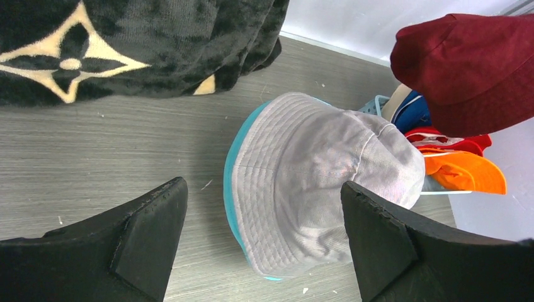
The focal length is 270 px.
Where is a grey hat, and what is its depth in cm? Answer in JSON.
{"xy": [308, 146], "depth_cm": 26.5}
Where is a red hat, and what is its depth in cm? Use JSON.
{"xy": [462, 59], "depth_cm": 32.4}
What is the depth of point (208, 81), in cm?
42.3
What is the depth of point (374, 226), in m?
0.10
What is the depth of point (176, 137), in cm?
42.1
